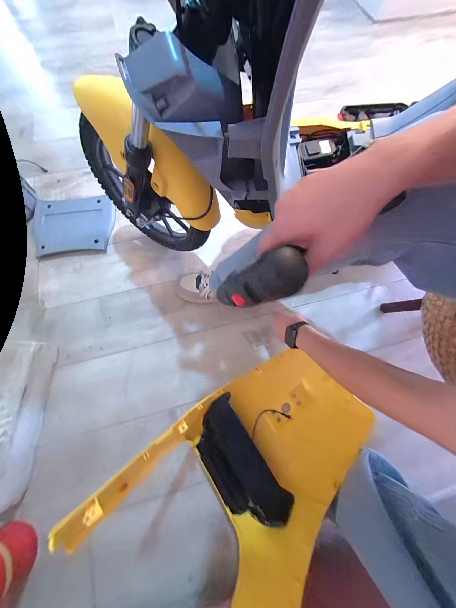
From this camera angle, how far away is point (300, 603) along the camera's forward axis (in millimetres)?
309

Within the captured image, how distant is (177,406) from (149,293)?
37.6 centimetres

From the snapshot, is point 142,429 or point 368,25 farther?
point 368,25

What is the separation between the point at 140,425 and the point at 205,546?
0.314 metres

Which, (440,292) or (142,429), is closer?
(440,292)

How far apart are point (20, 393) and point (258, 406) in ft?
2.111

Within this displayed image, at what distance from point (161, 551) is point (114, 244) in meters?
0.877

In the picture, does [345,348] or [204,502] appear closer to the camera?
[345,348]

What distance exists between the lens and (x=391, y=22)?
1.304m

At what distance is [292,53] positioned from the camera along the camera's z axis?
0.163 metres

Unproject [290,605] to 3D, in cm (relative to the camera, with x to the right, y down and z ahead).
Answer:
(9.9, 47.7, 31.6)

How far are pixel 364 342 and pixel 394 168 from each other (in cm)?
63.2

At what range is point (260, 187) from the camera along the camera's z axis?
33.2 centimetres

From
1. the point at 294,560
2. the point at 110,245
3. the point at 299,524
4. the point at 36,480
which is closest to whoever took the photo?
the point at 294,560

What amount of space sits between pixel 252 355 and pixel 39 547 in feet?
2.192

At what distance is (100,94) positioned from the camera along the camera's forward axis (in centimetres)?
37.7

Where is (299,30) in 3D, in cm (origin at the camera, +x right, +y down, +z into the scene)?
(5.3, -20.3, 14.8)

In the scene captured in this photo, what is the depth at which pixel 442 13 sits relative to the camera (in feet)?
4.551

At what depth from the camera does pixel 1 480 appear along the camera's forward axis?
495 millimetres

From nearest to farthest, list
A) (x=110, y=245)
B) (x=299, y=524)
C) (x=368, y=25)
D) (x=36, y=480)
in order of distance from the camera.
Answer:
1. (x=299, y=524)
2. (x=36, y=480)
3. (x=110, y=245)
4. (x=368, y=25)

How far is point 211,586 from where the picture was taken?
0.416 m

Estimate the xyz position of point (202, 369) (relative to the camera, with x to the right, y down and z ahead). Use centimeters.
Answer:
(-8.1, 20.5, 62.7)

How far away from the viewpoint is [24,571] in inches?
16.56
